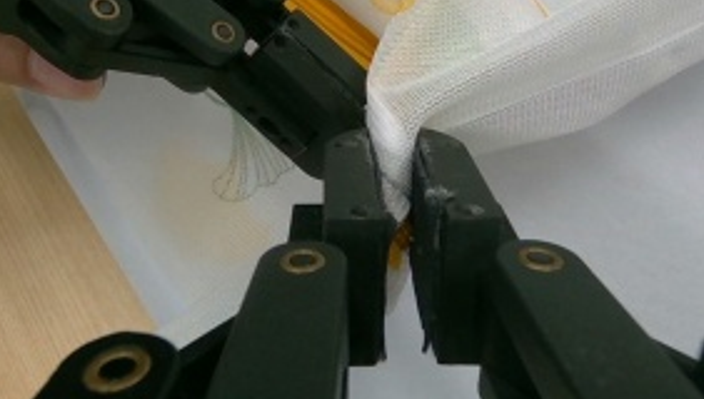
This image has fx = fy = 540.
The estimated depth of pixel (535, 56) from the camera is 10.5 centimetres.
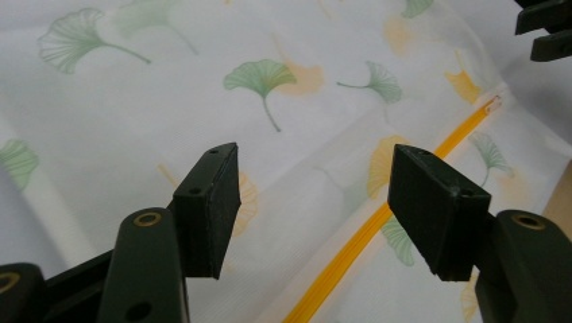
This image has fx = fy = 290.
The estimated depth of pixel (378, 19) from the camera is 30.4 centimetres.
